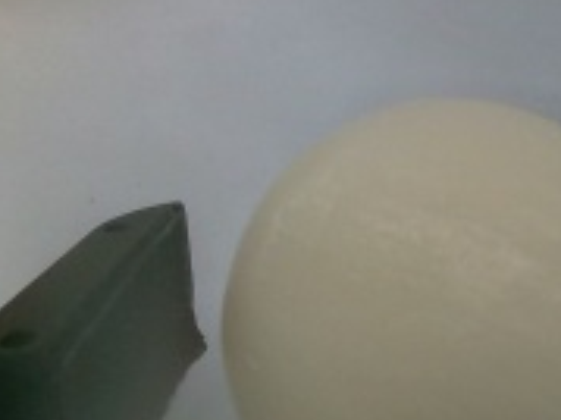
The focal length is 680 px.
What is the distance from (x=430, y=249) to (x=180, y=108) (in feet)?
0.259

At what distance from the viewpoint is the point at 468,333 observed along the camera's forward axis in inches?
3.45

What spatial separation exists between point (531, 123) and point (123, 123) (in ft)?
0.305

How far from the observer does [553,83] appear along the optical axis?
0.131m

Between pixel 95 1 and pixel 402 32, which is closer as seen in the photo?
pixel 402 32

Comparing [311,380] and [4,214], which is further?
[4,214]

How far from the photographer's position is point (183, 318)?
0.100 metres

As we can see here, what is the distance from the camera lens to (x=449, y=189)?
9.4 centimetres

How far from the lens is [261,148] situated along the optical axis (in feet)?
0.475

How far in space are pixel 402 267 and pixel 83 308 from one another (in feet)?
0.134

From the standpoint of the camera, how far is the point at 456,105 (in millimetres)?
99

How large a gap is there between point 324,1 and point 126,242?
0.084 m

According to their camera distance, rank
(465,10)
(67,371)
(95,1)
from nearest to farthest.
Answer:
1. (67,371)
2. (465,10)
3. (95,1)

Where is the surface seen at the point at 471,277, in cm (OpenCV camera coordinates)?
(2.6, 0.9, 9.0)

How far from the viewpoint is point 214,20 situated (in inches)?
6.21

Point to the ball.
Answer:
[452, 327]

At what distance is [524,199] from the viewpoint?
91mm

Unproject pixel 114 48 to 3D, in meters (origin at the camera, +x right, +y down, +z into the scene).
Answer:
(-0.037, -0.037, 0.163)
